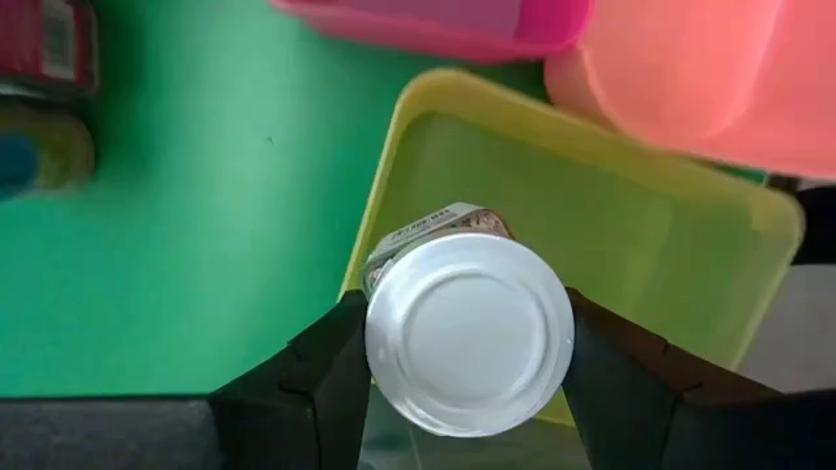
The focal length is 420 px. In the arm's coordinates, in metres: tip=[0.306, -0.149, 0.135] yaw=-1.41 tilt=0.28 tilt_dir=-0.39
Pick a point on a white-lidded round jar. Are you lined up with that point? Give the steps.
White-lidded round jar: pixel (466, 332)
Going straight down, the gripper lands at: (461, 312)
Offset right in the image ≈ -0.003 m
Offset up in the image ≈ 0.001 m
Image right, in the arm's axes = (cos(yaw), sin(yaw)) = (cos(-1.41), sin(-1.41)) = (0.160, -0.987)
Image up, in the arm's axes = (-sin(yaw), cos(yaw)) = (0.987, 0.160)
Move = offset right × image right + offset up × image up = -0.003 × (0.160, -0.987) + 0.001 × (0.987, 0.160) = (0.001, 0.003) m
Target = tip + move = (0.306, -0.149) + (0.001, 0.003) = (0.307, -0.146) m
Length of the move = √(0.001² + 0.003²) = 0.003 m
Lined up (within 0.02 m)? 0.003 < 0.02, so yes
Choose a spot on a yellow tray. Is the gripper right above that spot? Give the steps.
Yellow tray: pixel (614, 223)
Going straight down, the gripper lands at: (461, 312)
Offset right in the image ≈ 0.120 m
Offset up in the image ≈ 0.012 m
Image right, in the arm's axes = (cos(yaw), sin(yaw)) = (cos(-1.41), sin(-1.41)) = (0.160, -0.987)
Image up, in the arm's axes = (-sin(yaw), cos(yaw)) = (0.987, 0.160)
Move = offset right × image right + offset up × image up = 0.120 × (0.160, -0.987) + 0.012 × (0.987, 0.160) = (0.031, -0.117) m
Target = tip + move = (0.306, -0.149) + (0.031, -0.117) = (0.337, -0.266) m
Length of the move = √(0.031² + (-0.117)²) = 0.121 m
Lined up (within 0.02 m)? 0.121 ≥ 0.02, so no
